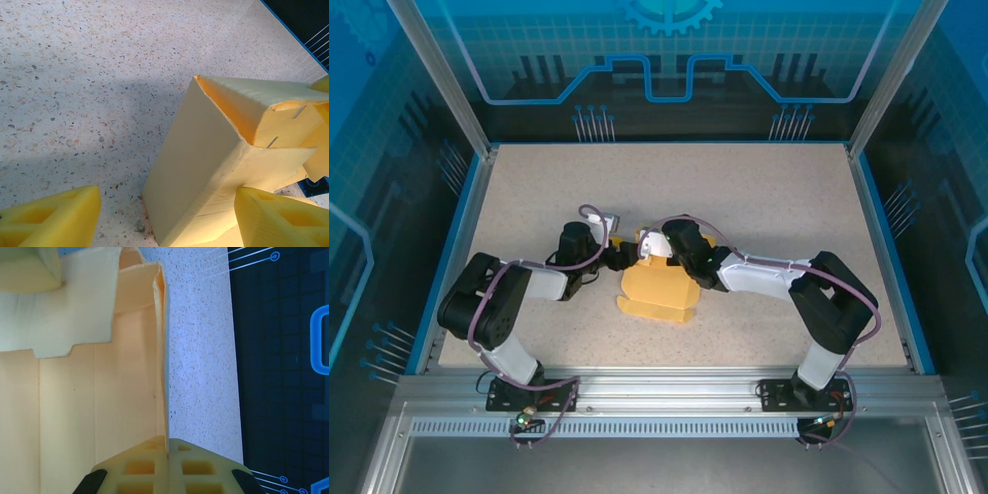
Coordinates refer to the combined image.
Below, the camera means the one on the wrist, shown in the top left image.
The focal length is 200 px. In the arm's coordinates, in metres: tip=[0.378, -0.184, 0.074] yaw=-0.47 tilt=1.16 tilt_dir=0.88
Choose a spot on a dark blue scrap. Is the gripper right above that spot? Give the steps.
Dark blue scrap: pixel (314, 186)
Spot straight below the gripper: (127, 219)
Offset right in the image ≈ 0.224 m
Offset up in the image ≈ 0.054 m
Image right, in the arm's axes = (cos(yaw), sin(yaw)) = (cos(-0.47), sin(-0.47)) = (0.892, -0.453)
Image up, in the arm's axes = (-sin(yaw), cos(yaw)) = (0.453, 0.892)
Move = offset right × image right + offset up × image up = 0.224 × (0.892, -0.453) + 0.054 × (0.453, 0.892) = (0.224, -0.053) m
New position = tip + move = (0.378, -0.184) + (0.224, -0.053) = (0.602, -0.237) m
Length of the move = √(0.224² + (-0.053)²) = 0.230 m
Lined up (within 0.02 m)? 0.230 ≥ 0.02, so no
